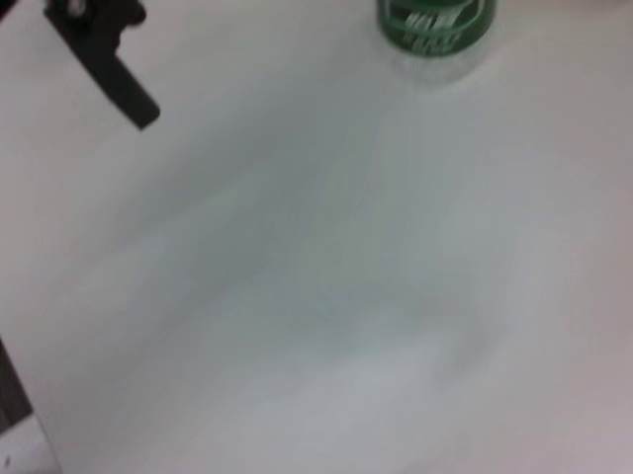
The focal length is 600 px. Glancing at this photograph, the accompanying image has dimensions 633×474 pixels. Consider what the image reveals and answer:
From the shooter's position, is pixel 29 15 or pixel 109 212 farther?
pixel 29 15

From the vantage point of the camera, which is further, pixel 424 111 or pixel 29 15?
pixel 29 15

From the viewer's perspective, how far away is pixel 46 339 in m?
0.318

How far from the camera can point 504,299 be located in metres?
0.285

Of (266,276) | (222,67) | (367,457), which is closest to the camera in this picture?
(367,457)

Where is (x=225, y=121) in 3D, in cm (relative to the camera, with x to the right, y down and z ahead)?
(-5.5, -6.5, 33.5)

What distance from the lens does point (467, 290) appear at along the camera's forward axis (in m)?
0.289

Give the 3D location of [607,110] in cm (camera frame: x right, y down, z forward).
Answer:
(14.2, -6.4, 30.1)

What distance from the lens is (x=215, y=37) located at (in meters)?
0.350

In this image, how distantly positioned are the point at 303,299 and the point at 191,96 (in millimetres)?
136

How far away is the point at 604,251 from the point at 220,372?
19.4 cm

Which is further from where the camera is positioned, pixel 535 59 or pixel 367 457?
pixel 535 59

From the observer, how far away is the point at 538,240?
0.290 metres

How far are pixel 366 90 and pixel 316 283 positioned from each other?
11.0cm

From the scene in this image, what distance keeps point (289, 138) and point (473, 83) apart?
0.101m

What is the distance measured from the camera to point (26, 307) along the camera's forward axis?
32.4 centimetres

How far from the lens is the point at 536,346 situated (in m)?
0.278

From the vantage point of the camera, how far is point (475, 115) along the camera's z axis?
312mm

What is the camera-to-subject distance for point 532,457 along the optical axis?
0.266 meters

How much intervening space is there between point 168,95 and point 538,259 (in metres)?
0.220

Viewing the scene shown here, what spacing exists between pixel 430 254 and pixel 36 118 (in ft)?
0.795

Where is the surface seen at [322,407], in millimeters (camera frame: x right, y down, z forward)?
(0, 81, 286)

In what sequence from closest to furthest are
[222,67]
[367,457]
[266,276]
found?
[367,457]
[266,276]
[222,67]
